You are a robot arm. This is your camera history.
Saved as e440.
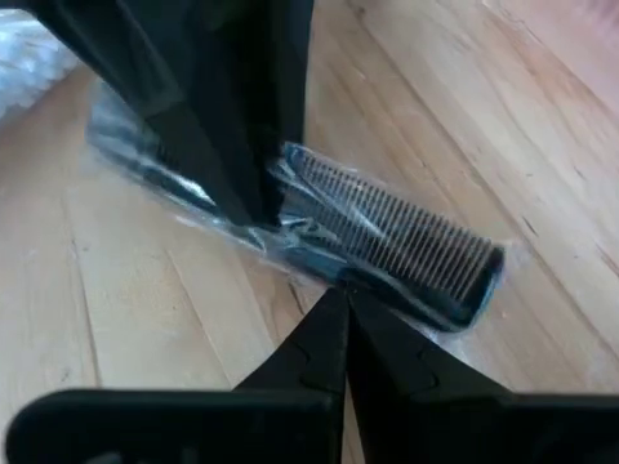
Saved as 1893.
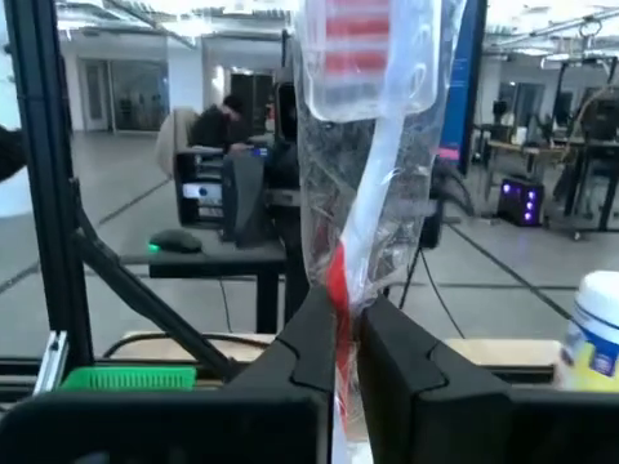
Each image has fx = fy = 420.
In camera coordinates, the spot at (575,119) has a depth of 4146mm.
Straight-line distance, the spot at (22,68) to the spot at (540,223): 5197mm.
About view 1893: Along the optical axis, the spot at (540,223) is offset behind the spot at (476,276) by 1388mm.
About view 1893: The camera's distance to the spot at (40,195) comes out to 456mm.
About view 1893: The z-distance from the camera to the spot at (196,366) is 590mm.
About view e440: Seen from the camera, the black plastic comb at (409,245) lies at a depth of 99mm.
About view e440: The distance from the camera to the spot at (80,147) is 142mm.
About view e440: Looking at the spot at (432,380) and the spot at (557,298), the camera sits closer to the spot at (432,380).
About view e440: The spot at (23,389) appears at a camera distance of 111mm.
